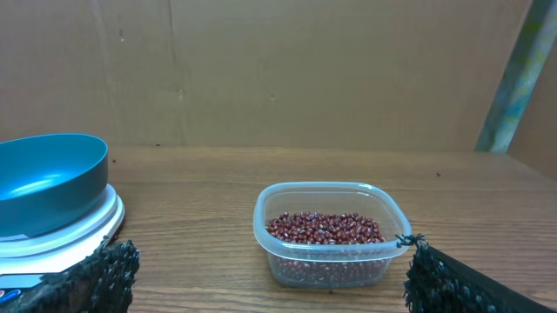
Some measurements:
fingertip distance (the scale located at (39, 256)) = 33.2 cm
the blue bowl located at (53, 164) ahead of fingertips along the approach axis = 28.0 cm
left/right shift for the blue bowl = 31.6 cm left
